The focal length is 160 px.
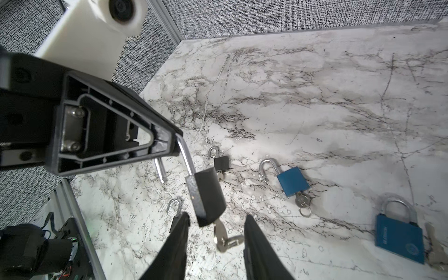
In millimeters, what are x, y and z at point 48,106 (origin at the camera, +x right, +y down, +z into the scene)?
(-109, -17, 100)

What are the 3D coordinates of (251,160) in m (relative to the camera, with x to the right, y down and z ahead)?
(0.068, 0.049, 0.310)

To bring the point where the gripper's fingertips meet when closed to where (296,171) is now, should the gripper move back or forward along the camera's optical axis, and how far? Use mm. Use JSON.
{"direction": "forward", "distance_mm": 161}

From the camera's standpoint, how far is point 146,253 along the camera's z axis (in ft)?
1.015

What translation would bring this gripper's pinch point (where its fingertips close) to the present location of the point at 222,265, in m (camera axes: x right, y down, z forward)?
(0.009, 0.144, 0.153)

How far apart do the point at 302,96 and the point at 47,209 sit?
0.855m

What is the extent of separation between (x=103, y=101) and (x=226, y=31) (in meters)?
0.619

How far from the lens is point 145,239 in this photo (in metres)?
0.328

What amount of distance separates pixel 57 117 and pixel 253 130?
30.2 centimetres

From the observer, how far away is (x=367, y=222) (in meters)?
0.203

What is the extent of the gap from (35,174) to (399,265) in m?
0.906

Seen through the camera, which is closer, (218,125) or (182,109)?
(218,125)

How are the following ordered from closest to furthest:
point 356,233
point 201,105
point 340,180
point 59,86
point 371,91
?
point 59,86
point 356,233
point 340,180
point 371,91
point 201,105

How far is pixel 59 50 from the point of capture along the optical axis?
0.352 ft

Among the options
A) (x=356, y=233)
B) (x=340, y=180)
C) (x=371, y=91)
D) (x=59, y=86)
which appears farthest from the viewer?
(x=371, y=91)

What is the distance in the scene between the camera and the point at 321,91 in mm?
317

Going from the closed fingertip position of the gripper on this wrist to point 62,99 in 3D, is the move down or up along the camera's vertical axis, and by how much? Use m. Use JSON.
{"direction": "up", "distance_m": 0.071}

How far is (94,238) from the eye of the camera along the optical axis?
15.24 inches

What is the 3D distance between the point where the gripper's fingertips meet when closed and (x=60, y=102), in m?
0.121

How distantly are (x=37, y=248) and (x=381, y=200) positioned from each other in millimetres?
607

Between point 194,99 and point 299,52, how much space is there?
30.8 centimetres

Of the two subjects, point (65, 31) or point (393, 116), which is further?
point (393, 116)

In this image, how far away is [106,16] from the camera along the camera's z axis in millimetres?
110

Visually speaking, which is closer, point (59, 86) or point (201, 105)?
point (59, 86)

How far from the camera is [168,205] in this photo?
1.066 ft

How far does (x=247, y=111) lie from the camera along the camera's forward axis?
1.219 feet

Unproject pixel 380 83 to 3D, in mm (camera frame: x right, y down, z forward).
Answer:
(288, -84, 276)
